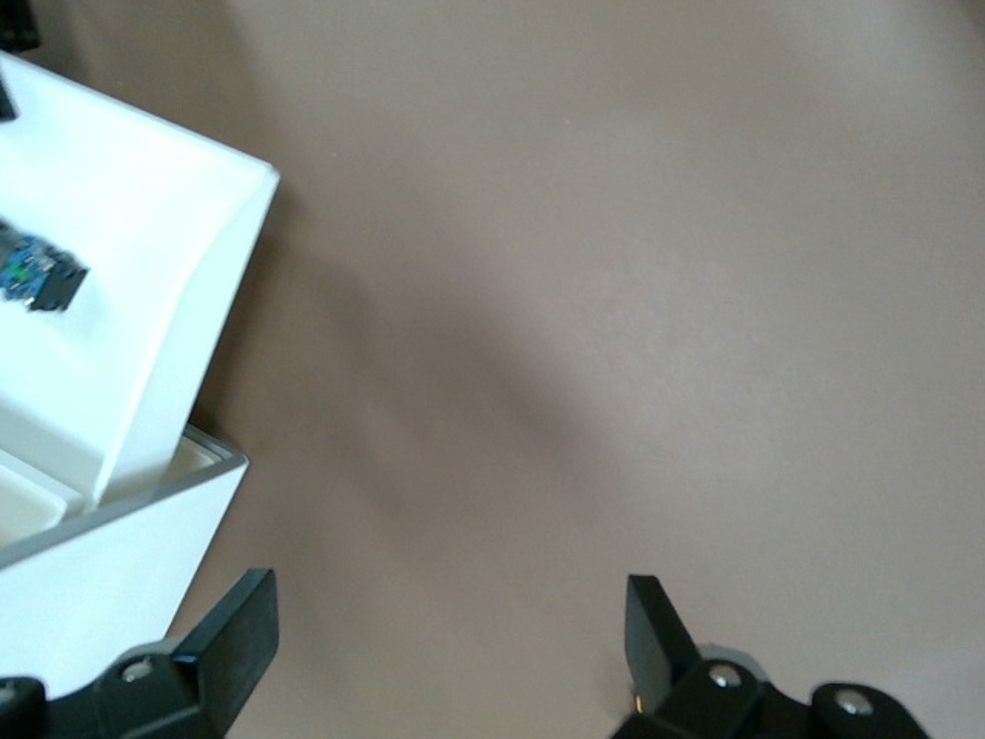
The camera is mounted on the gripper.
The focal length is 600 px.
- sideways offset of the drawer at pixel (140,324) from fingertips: 8 in left.
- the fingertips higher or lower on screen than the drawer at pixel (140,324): Lower.
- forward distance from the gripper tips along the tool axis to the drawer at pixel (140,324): 9 in.
